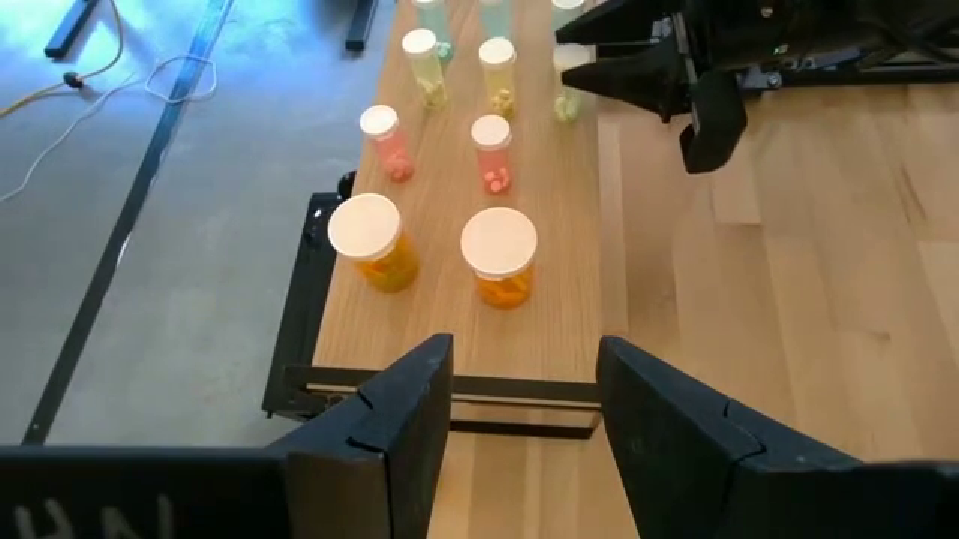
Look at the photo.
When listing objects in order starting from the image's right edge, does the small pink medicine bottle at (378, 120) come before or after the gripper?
after

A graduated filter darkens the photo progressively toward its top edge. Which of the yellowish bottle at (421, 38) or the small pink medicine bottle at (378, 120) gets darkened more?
the yellowish bottle

